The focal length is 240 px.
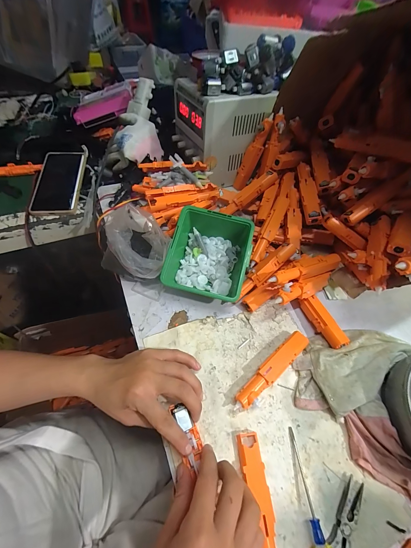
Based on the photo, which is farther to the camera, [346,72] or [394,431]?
[346,72]

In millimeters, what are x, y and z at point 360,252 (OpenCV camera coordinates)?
(212, -29, 329)

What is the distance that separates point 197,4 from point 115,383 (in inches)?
111.19

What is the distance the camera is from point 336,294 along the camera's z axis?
37.4 cm

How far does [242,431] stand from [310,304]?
0.187 metres

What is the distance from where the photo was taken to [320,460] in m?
0.264

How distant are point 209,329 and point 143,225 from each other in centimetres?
17.1

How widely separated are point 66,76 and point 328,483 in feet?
3.227

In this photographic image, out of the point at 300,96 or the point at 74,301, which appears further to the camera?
the point at 74,301

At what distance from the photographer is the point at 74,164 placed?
50.3 centimetres

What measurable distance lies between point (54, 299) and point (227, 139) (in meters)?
0.958

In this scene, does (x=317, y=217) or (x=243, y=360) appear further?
(x=317, y=217)

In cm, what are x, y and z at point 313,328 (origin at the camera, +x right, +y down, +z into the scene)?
(15.4, 7.8, 34.4)

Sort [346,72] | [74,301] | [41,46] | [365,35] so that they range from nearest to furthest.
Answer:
1. [365,35]
2. [346,72]
3. [41,46]
4. [74,301]

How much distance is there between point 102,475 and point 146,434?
0.298 feet

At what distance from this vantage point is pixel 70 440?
341mm

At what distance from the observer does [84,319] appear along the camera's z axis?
72.2 centimetres

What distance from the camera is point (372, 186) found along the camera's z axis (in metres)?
0.345

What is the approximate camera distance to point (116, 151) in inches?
18.54

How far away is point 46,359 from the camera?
0.977ft

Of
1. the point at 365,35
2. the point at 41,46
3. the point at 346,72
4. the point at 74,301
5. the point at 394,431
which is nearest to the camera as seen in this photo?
the point at 394,431

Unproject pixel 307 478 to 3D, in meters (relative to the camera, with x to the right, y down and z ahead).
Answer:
(0.108, 0.217, 0.255)

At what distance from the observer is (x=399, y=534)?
0.775ft
